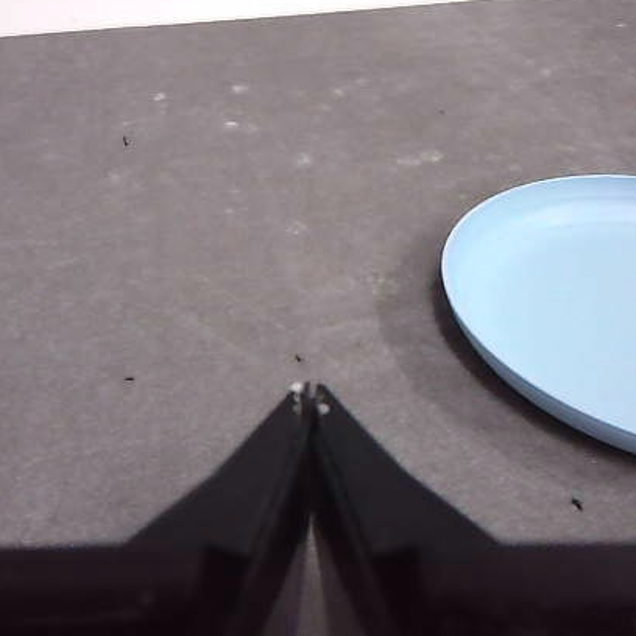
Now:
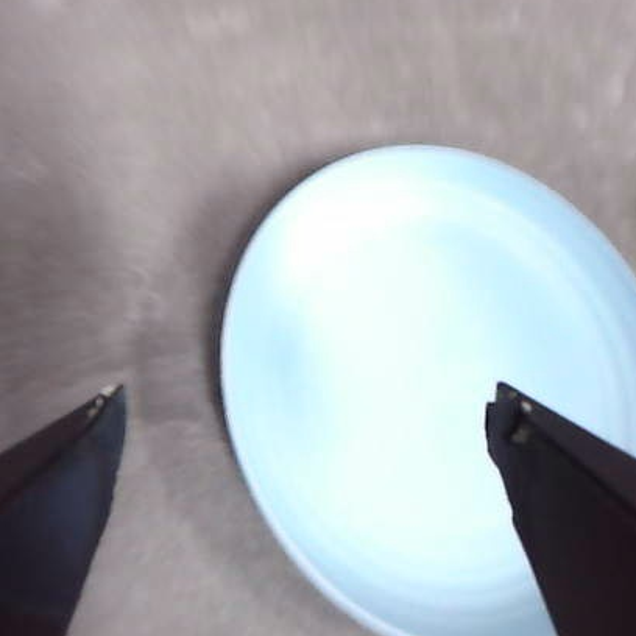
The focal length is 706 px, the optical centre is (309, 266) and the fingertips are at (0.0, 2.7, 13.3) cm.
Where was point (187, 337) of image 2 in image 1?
[418, 301]
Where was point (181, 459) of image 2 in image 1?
[423, 367]
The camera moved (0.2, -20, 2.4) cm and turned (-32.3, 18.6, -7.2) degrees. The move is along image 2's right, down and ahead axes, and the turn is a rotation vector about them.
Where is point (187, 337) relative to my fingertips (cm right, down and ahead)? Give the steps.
Same point in image 1: (418, 301)
Lens distortion: small
Corrected for the turn = (418, 301) rotated by (32.3, -18.6, 7.2) degrees = (202, -136)
Parallax in y = -136 - 337 = -473 px
Pixels from centre = -136 - 266 = -402 px
Depth = (focal length × move down - pixels from centre × move ahead) / parallax = (706 × (-20) - (-402) × 2.4) / (-473) = (-14120 - (-964.8)) / (-473) = -13155.2 / (-473) = 27.8 cm
Right of the camera = (x - centre x) × depth / focal length = (187 - 309) × 27.8 / 706 = -4.8 cm
Down from the camera = (y - centre y) × depth / focal length = (337 - 266) × 27.8 / 706 = 2.8 cm
From the fingertips = (right, down, depth) - fingertips = (-4.8, 2.8, 27.8) - (0.0, 2.7, 13.3) = (-4.8, 0.1, 14.5) cm
Between the fingers? no
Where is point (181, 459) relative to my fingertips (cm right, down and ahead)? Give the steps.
Same point in image 1: (423, 367)
Lens distortion: small
Corrected for the turn = (423, 367) rotated by (32.3, -18.6, 7.2) degrees = (198, -54)
Parallax in y = -54 - 459 = -513 px
Pixels from centre = -54 - 266 = -320 px
Depth = (focal length × move down - pixels from centre × move ahead) / parallax = (706 × (-20) - (-320) × 2.4) / (-513) = (-14120 - (-768)) / (-513) = -13352 / (-513) = 26.0 cm
Right of the camera = (x - centre x) × depth / focal length = (181 - 309) × 26.0 / 706 = -4.7 cm
Down from the camera = (y - centre y) × depth / focal length = (459 - 266) × 26.0 / 706 = 7.1 cm
From the fingertips = (right, down, depth) - fingertips = (-4.7, 7.1, 26.0) - (0.0, 2.7, 13.3) = (-4.7, 4.4, 12.7) cm
Between the fingers? no
